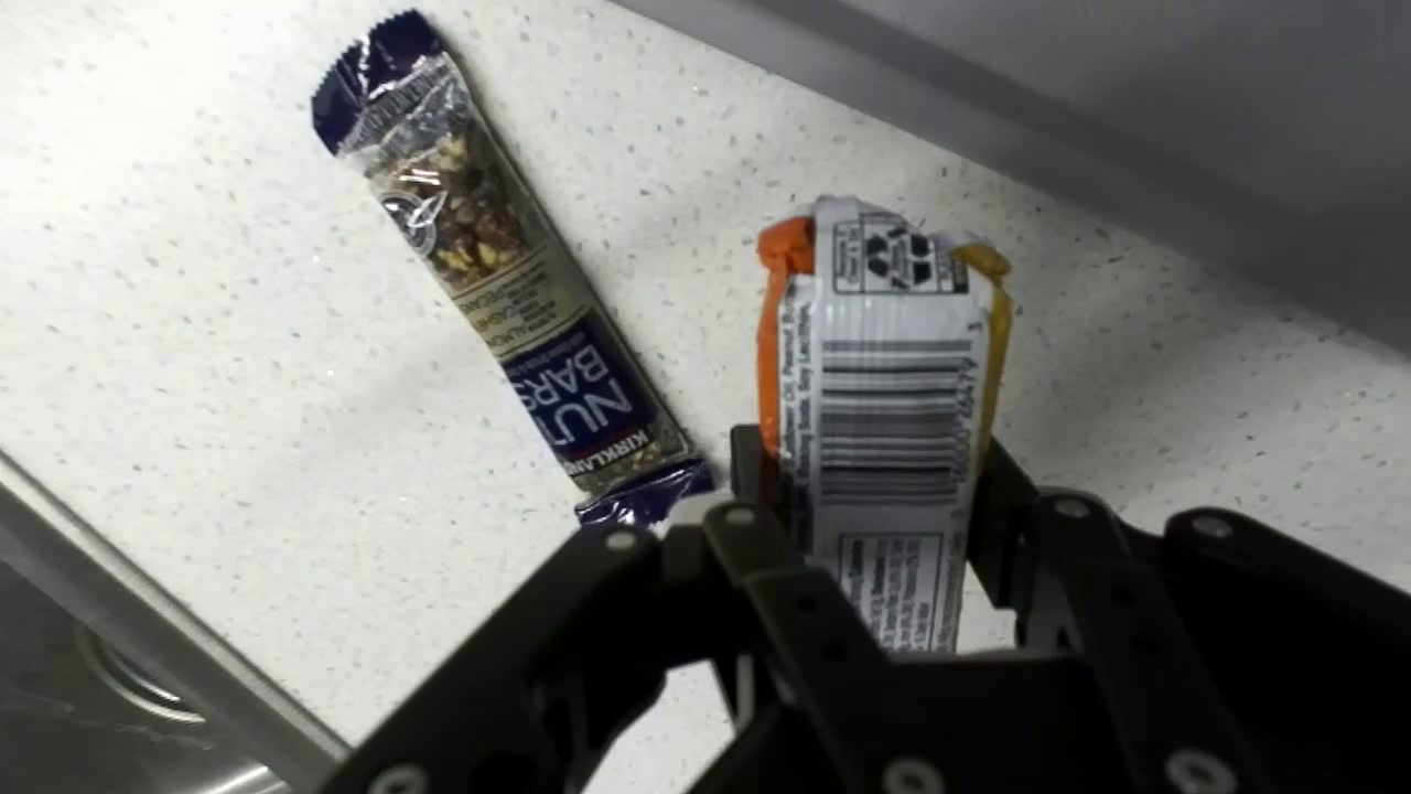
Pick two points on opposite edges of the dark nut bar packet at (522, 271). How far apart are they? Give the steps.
Physical span ≈ 3.4 cm
Edge pixels: (462, 312), (562, 245)
Span in pixels = √((562 - 462)² + (312 - 245)²) = 120 px
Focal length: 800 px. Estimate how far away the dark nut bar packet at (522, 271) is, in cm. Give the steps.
Depth = focal length × physical span / span in pixels = 800 × 3.4 / 120 = 22.7 cm
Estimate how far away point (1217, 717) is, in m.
0.075
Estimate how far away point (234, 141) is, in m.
0.228
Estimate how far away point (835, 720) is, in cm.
7.6
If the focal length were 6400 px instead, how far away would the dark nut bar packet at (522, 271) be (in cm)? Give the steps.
Depth = focal length × physical span / span in pixels = 6400 × 3.4 / 120 = 181.3 cm
